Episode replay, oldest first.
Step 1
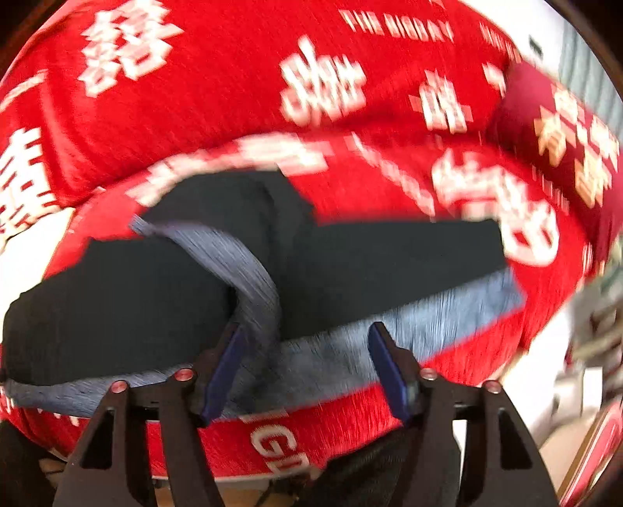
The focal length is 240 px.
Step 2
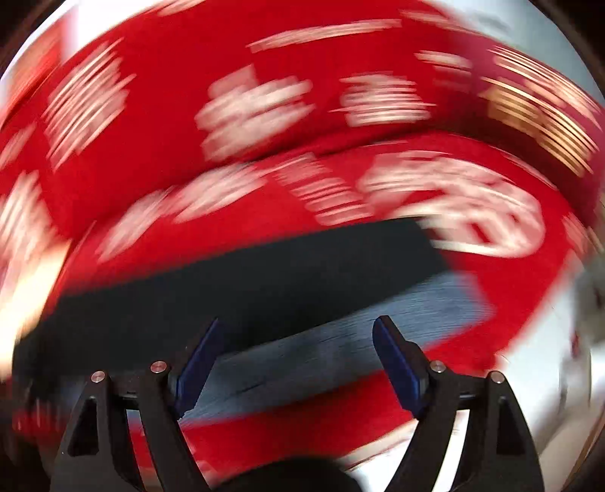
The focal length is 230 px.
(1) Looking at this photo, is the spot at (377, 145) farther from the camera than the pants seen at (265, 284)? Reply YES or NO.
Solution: YES
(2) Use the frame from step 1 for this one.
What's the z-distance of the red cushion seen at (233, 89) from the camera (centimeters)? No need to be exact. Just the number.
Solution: 35
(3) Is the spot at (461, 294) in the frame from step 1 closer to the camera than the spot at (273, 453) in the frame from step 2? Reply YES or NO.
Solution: NO
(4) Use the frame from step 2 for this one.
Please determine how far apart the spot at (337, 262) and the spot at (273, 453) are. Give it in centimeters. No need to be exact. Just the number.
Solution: 17
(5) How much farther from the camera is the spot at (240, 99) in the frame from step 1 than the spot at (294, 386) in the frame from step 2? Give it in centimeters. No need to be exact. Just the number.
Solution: 21
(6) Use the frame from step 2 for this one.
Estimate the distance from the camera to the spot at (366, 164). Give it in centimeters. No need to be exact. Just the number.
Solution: 42
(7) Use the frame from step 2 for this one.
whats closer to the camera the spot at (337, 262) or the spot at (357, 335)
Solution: spot at (357, 335)
